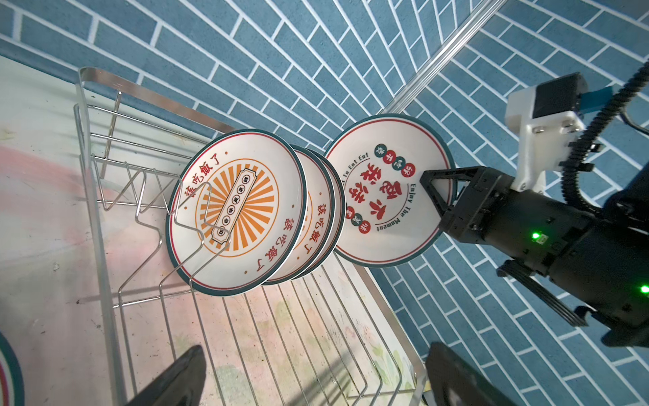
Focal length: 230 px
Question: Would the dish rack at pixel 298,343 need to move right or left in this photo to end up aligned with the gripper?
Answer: right

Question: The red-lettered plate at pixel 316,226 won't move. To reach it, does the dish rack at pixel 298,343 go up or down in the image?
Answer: up

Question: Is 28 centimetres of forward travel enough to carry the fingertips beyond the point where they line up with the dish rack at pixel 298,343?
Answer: yes

